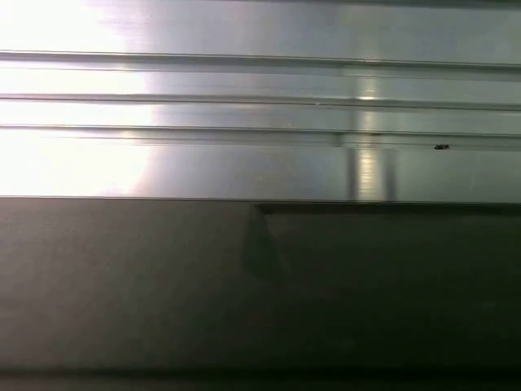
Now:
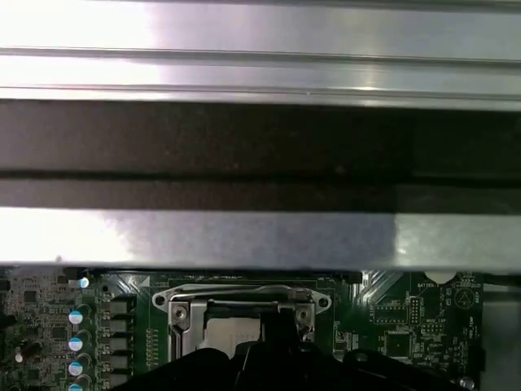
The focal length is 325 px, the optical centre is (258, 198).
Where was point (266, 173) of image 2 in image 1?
moved
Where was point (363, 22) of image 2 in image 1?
[377, 23]
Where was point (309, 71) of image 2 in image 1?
[317, 78]
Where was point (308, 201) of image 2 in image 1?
moved
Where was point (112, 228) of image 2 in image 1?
out of view
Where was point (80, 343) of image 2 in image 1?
out of view
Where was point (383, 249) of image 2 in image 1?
out of view
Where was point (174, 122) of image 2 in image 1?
moved
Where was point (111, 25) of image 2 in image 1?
[97, 26]
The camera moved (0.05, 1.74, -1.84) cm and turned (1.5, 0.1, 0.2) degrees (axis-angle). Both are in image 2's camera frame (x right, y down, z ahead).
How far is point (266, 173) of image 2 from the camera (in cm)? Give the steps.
In image 1: it moved, so can't triangulate
Estimated depth ≈ 3.6 cm
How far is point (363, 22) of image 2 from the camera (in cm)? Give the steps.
In image 1: (377, 23)
Lens distortion: small
Corrected for the turn = (377, 23) rotated by (-1.5, -0.1, -0.2) degrees = (374, 34)
Shift in y = 34 - 22 = 12 px
Pixels from centre = 34 - 198 = -164 px
Depth = (focal length × move down - pixels from centre × move ahead) / shift = (325 × 1.74 - (-164) × (-1.84)) / 12 = (565.5 - 301.76) / 12 = 263.74 / 12 = 22.0 cm
